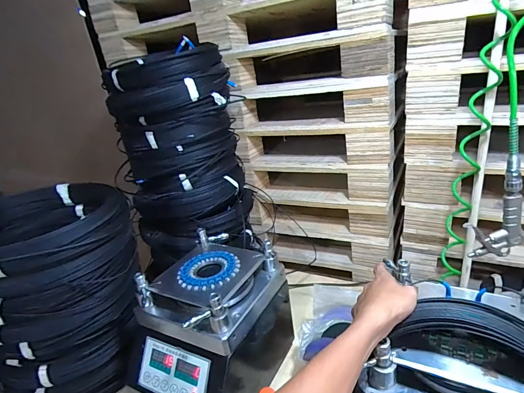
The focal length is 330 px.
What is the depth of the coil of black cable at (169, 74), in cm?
91.6
